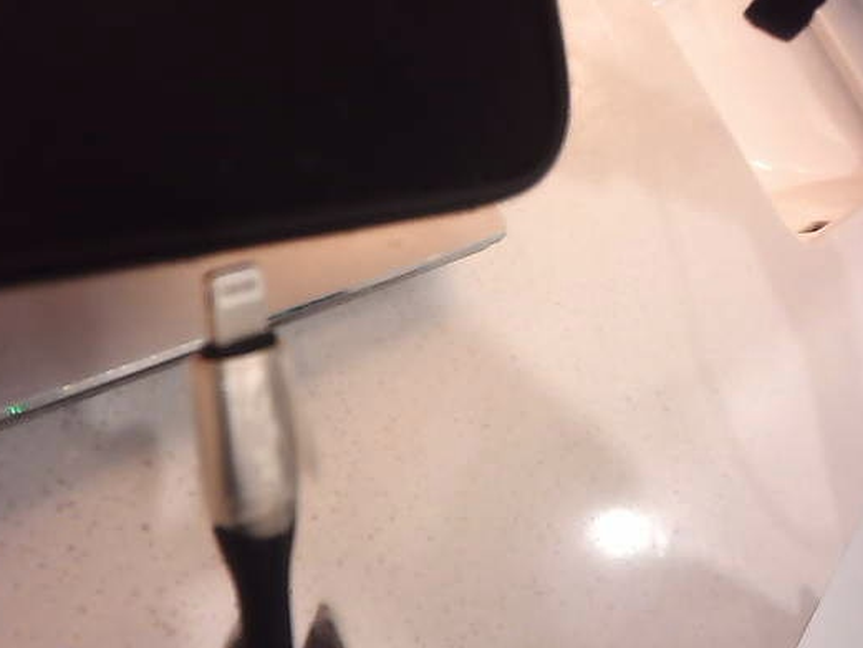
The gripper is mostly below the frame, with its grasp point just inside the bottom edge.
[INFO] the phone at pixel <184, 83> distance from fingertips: 6.7 centimeters
